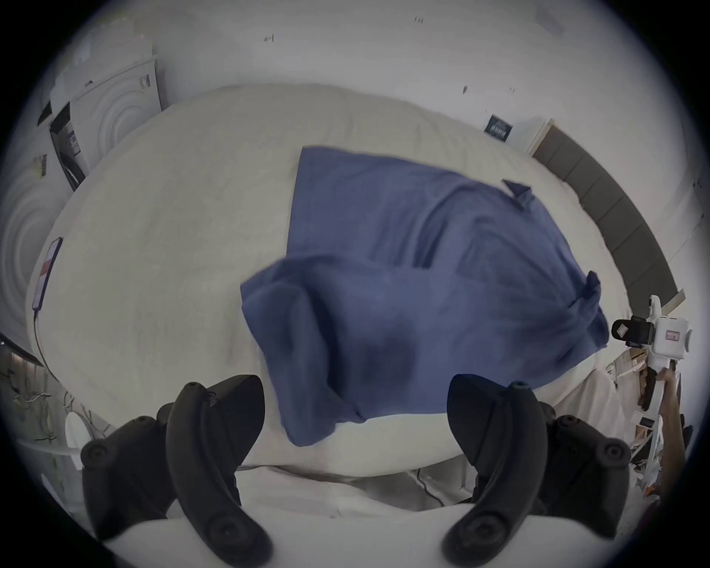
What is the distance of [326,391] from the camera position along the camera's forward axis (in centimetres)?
14.6

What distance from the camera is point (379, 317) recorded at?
179 mm

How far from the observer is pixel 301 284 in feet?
0.590

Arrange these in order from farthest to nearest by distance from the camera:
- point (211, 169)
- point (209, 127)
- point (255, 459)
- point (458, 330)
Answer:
point (209, 127) > point (211, 169) > point (458, 330) > point (255, 459)

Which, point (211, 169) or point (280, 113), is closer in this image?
point (211, 169)

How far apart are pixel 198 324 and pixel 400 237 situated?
21.9 centimetres

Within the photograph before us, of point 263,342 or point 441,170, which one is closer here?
point 263,342

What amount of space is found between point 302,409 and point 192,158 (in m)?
0.405

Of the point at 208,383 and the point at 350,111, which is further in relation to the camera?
the point at 350,111

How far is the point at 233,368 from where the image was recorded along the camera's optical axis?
13.9cm

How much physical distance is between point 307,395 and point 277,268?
0.363 feet

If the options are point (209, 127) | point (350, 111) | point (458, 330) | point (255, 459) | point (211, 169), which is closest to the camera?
point (255, 459)

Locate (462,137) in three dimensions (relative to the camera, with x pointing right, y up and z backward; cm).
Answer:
(35.0, 48.5, -52.1)

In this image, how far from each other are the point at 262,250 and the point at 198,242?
7.7 centimetres

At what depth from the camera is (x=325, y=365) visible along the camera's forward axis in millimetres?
155

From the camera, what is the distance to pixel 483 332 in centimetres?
19.4

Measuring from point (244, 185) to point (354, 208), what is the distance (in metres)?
0.146

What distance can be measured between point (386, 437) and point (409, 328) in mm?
101

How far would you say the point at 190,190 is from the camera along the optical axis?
211 millimetres

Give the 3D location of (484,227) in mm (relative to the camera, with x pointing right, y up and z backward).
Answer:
(188, 84, -263)

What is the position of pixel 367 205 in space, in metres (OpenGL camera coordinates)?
(0.015, 0.096, -0.241)

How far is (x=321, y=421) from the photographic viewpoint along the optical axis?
135mm

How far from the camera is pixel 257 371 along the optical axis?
0.143m
